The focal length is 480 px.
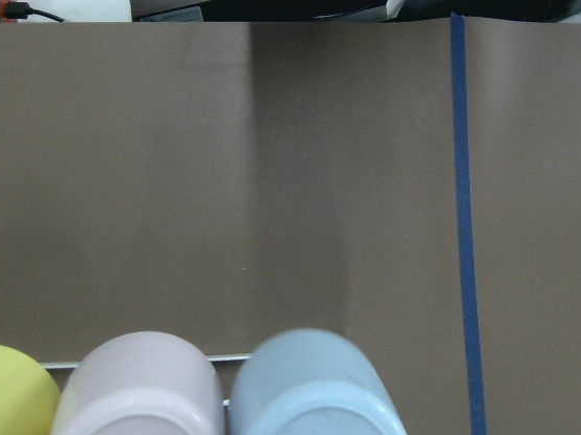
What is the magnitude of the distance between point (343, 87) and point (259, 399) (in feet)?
0.79

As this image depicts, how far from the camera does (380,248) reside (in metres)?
0.33

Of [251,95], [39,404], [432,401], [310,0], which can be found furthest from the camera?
[310,0]

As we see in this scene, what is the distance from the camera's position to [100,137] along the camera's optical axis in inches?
13.20

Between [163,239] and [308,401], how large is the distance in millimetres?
196

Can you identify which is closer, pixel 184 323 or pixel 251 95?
pixel 184 323

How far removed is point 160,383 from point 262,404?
0.120 ft

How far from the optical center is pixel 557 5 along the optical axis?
0.44m

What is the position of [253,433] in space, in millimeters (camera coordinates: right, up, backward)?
(-12, -71, -159)

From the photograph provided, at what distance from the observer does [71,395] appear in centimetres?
17.7

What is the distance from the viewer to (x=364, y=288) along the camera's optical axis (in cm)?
32.5

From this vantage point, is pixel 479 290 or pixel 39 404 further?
pixel 479 290

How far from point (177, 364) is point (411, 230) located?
0.20m

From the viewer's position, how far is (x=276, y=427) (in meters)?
0.16

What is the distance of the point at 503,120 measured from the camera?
0.35m

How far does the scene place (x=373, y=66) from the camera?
349 mm

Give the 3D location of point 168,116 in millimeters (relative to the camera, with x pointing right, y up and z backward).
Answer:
(-85, 70, -339)

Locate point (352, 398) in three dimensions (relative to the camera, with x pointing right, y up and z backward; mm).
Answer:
(21, -60, -160)

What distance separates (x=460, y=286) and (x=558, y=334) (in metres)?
0.07

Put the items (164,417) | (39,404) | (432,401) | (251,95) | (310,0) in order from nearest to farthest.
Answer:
(164,417) → (39,404) → (432,401) → (251,95) → (310,0)

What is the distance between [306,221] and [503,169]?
0.473 ft

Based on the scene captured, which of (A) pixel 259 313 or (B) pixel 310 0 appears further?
(B) pixel 310 0

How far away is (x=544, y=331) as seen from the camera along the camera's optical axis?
0.32 m
